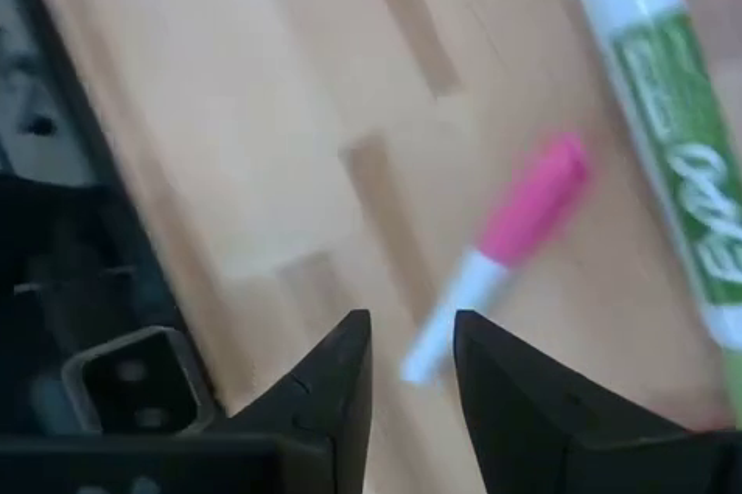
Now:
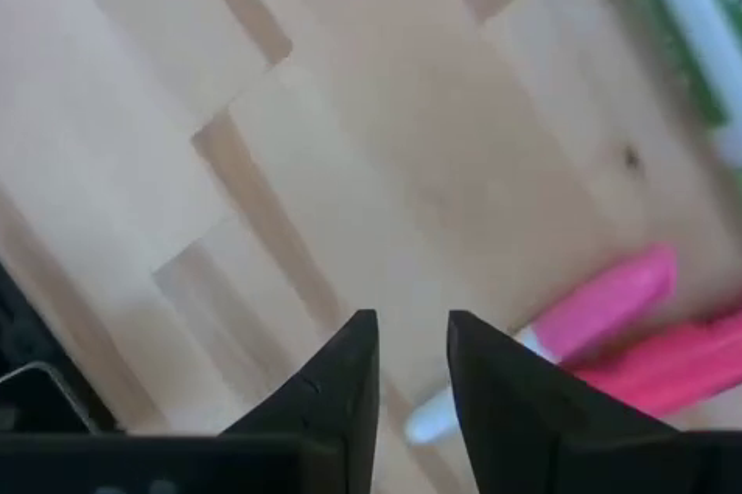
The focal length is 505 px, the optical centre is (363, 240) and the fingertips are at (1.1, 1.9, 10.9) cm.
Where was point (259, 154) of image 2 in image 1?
[405, 181]
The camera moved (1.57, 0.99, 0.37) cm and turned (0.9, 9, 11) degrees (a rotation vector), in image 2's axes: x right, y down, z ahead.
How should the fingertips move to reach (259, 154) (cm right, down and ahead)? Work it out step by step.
In image 1: (405, 181)
Lens distortion: small
With the camera's turn undone = (405, 181) rotated by (-0.9, -9, -11) degrees = (315, 190)
Shift in x = 315 - 259 = 56 px
Pixels from centre = 315 - 363 = -48 px
Depth = (focal length × move right - pixels from centre × move ahead) / shift = (505 × 1.57 - (-48) × 0.37) / 56 = (792.85 - (-17.76)) / 56 = 810.61 / 56 = 14.5 cm
Right of the camera = (x - centre x) × depth / focal length = (259 - 363) × 14.5 / 505 = -3.0 cm
Down from the camera = (y - centre y) × depth / focal length = (154 - 240) × 14.5 / 505 = -2.5 cm
Offset = (right, down, depth) - fingertips = (-3.0, -2.5, 14.5) - (1.1, 1.9, 10.9) = (-4.1, -4.4, 3.6) cm
Would closing now pinch that exact spot? no
